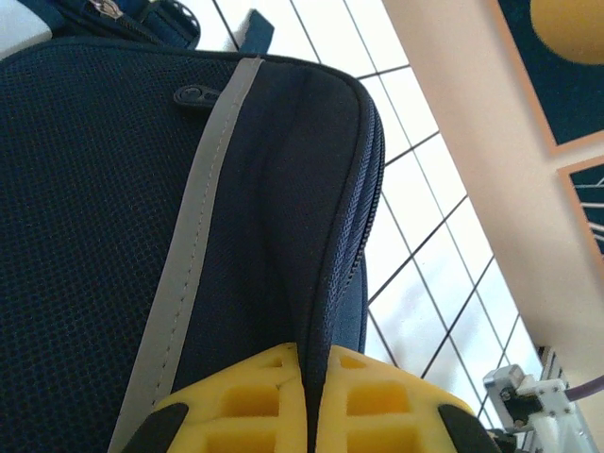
Please tell me the depth of pixel (501, 438) as seen from the camera.
(A) 32 cm (B) 19 cm (C) 11 cm
-> (A)
So is pixel (284, 21) further from the camera than 51 cm, would you say?
(A) No (B) Yes
-> (A)
Tell me the distance from the viewpoint to pixel (267, 92).
(A) 6 cm (B) 13 cm
-> (B)
Pixel (64, 74) vs pixel (87, 377): is the first one nearer the camera?
(A) Yes (B) No
-> (B)
Which has the larger depth value, pixel (196, 288) or pixel (579, 265)?
(A) pixel (579, 265) (B) pixel (196, 288)
-> (A)
